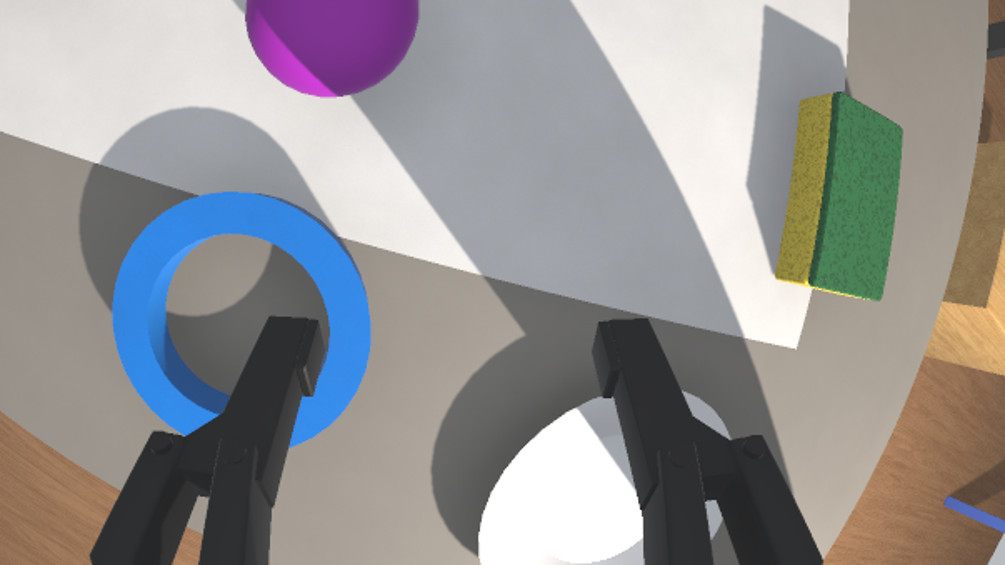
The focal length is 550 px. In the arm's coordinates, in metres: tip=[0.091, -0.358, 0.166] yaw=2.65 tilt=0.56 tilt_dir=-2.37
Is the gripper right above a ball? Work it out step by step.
Ball: at (332, 10)
Where the gripper would land: (406, 270)
Error right in the picture ~ -0.032 m
Error up in the picture ~ 0.091 m
Picture right, in the arm's axes = (cos(yaw), sin(yaw)) = (cos(2.65), sin(2.65)) = (-0.882, 0.472)
Picture up, in the arm's axes = (-sin(yaw), cos(yaw)) = (-0.472, -0.882)
Move = error right * picture right + error up * picture up = -0.032 * (-0.882, 0.472) + 0.091 * (-0.472, -0.882) = (-0.015, -0.095) m
New position = tip + move = (0.091, -0.358) + (-0.015, -0.095) = (0.076, -0.453) m
Length of the move = sqrt((-0.015)**2 + (-0.095)**2) = 0.096 m
Lined up (within 0.02 m)? 0.096 >= 0.02, so no
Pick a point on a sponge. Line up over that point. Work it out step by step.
Sponge: at (840, 199)
Where the gripper would land: (406, 270)
Error right in the picture ~ 0.225 m
Error up in the picture ~ 0.032 m
Picture right, in the arm's axes = (cos(yaw), sin(yaw)) = (cos(2.65), sin(2.65)) = (-0.882, 0.472)
Picture up, in the arm's axes = (-sin(yaw), cos(yaw)) = (-0.472, -0.882)
Move = error right * picture right + error up * picture up = 0.225 * (-0.882, 0.472) + 0.032 * (-0.472, -0.882) = (-0.214, 0.078) m
New position = tip + move = (0.091, -0.358) + (-0.214, 0.078) = (-0.123, -0.280) m
Length of the move = sqrt((-0.214)**2 + 0.078**2) = 0.228 m
Already lined up (within 0.02 m)? 0.228 >= 0.02, so no
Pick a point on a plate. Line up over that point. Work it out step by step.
Plate: at (572, 512)
Where the gripper would land: (406, 270)
Error right in the picture ~ 0.084 m
Error up in the picture ~ -0.132 m
Picture right, in the arm's axes = (cos(yaw), sin(yaw)) = (cos(2.65), sin(2.65)) = (-0.882, 0.472)
Picture up, in the arm's axes = (-sin(yaw), cos(yaw)) = (-0.472, -0.882)
Move = error right * picture right + error up * picture up = 0.084 * (-0.882, 0.472) + (-0.132) * (-0.472, -0.882) = (-0.012, 0.156) m
New position = tip + move = (0.091, -0.358) + (-0.012, 0.156) = (0.079, -0.202) m
Length of the move = sqrt((-0.012)**2 + 0.156**2) = 0.156 m
Already lined up (within 0.02 m)? 0.156 >= 0.02, so no
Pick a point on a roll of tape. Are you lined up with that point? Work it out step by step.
Roll of tape: at (157, 272)
Where the gripper would land: (406, 270)
Error right in the picture ~ -0.102 m
Error up in the picture ~ 0.001 m
Picture right, in the arm's axes = (cos(yaw), sin(yaw)) = (cos(2.65), sin(2.65)) = (-0.882, 0.472)
Picture up, in the arm's axes = (-sin(yaw), cos(yaw)) = (-0.472, -0.882)
Move = error right * picture right + error up * picture up = -0.102 * (-0.882, 0.472) + 0.001 * (-0.472, -0.882) = (0.089, -0.049) m
New position = tip + move = (0.091, -0.358) + (0.089, -0.049) = (0.180, -0.407) m
Length of the move = sqrt(0.089**2 + (-0.049)**2) = 0.102 m
Lined up (within 0.02 m)? 0.102 >= 0.02, so no
